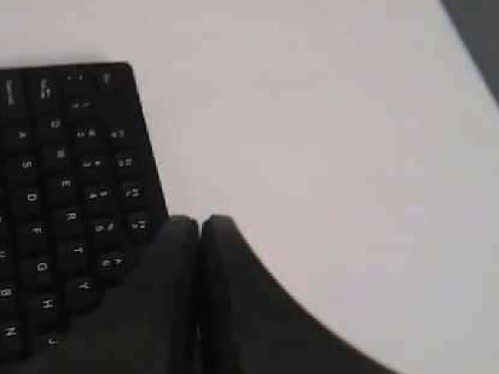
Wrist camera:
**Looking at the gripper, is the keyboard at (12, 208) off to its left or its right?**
left

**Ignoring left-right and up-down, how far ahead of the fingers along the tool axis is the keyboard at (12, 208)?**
roughly 18.0cm

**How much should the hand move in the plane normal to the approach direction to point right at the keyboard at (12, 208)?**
9.4cm left and 7.8cm down

